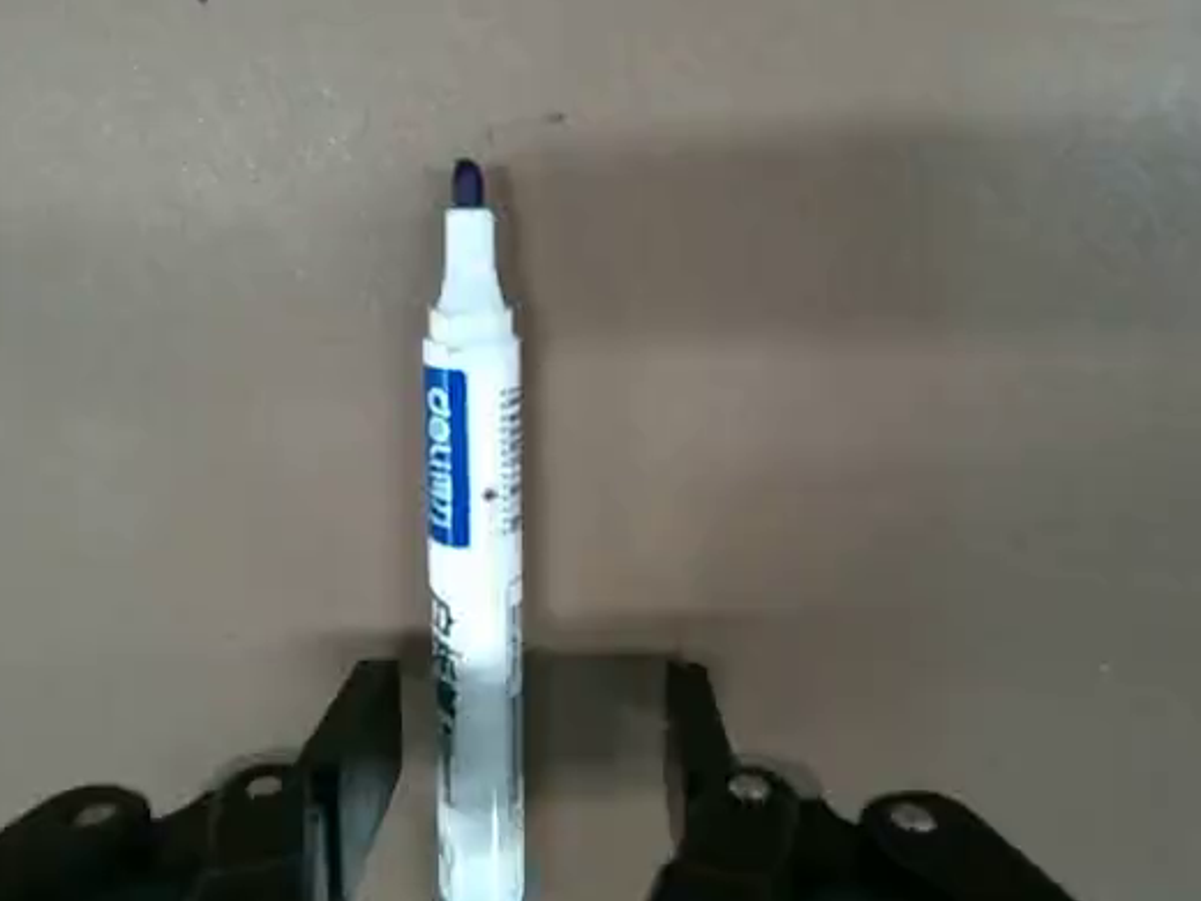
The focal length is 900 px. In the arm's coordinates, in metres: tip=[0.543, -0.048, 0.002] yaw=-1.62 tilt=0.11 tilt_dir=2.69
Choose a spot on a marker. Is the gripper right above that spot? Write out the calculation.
Marker: at (472, 350)
Spot straight below the gripper: (534, 705)
Gap right in the picture ≈ -0.005 m
Gap up in the picture ≈ 0.065 m
Picture right, in the arm's axes = (cos(yaw), sin(yaw)) = (cos(-1.62), sin(-1.62)) = (-0.049, -0.999)
Picture up, in the arm's axes = (-sin(yaw), cos(yaw)) = (0.999, -0.049)
Move = gap right × picture right + gap up × picture up = -0.005 × (-0.049, -0.999) + 0.065 × (0.999, -0.049) = (0.065, 0.002) m
New position = tip + move = (0.543, -0.048) + (0.065, 0.002) = (0.608, -0.046) m
Distance to move = √(0.065² + 0.002²) = 0.065 m
Lined up (within 0.02 m)? 0.065 ≥ 0.02, so no
